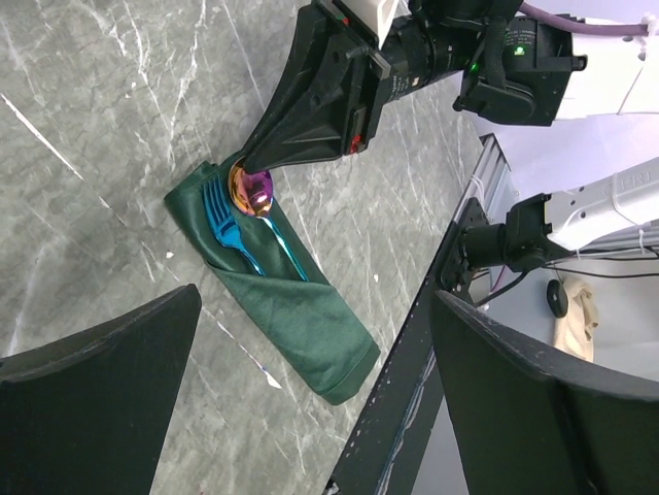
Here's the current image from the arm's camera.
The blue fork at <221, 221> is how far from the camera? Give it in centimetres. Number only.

31.5

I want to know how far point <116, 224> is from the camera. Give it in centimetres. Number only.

27.7

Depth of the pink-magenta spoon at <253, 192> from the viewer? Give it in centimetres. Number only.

32.6

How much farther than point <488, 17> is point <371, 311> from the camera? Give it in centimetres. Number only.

17.7

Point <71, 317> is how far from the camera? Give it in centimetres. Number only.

25.1

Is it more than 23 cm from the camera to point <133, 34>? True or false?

true

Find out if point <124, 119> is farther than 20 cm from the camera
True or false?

true

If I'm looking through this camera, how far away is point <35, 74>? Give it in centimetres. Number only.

25.6

